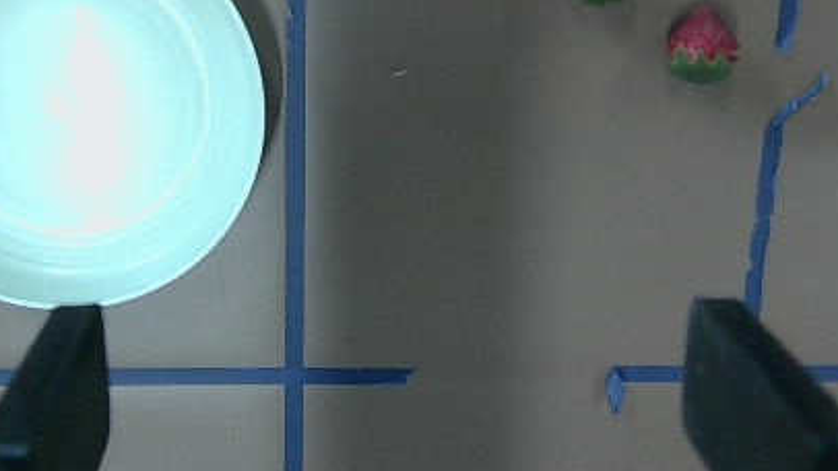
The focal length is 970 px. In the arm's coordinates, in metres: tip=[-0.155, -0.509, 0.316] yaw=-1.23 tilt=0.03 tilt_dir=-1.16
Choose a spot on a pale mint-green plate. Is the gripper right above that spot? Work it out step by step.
Pale mint-green plate: at (54, 98)
Spot straight below the gripper: (341, 42)
Error right in the picture ~ -0.138 m
Error up in the picture ~ -0.023 m
Picture right, in the arm's axes = (cos(yaw), sin(yaw)) = (cos(-1.23), sin(-1.23)) = (0.334, -0.942)
Picture up, in the arm's axes = (-sin(yaw), cos(yaw)) = (0.942, 0.334)
Move = error right * picture right + error up * picture up = -0.138 * (0.334, -0.942) + (-0.023) * (0.942, 0.334) = (-0.068, 0.122) m
New position = tip + move = (-0.155, -0.509) + (-0.068, 0.122) = (-0.223, -0.387) m
Length of the move = sqrt((-0.068)**2 + 0.122**2) = 0.140 m
Lined up (within 0.02 m)? 0.140 >= 0.02, so no
